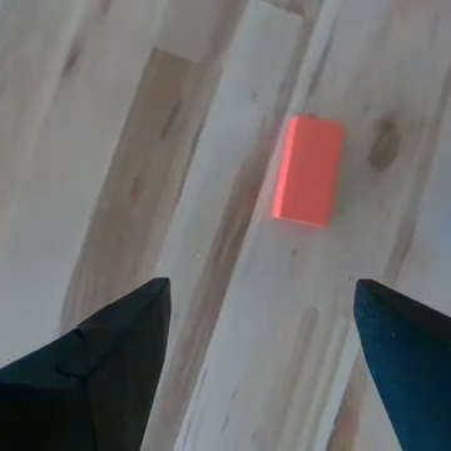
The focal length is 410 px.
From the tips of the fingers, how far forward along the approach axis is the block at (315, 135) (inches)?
Counting only the direction the gripper points, the block at (315, 135) is ahead of the jaw tips by 5.3 in.

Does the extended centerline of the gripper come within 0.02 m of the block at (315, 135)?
No

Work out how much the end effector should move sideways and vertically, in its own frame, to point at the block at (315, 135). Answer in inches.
To line the gripper up with the block at (315, 135) in its own frame, it should move 1.4 in right and 1.1 in up.

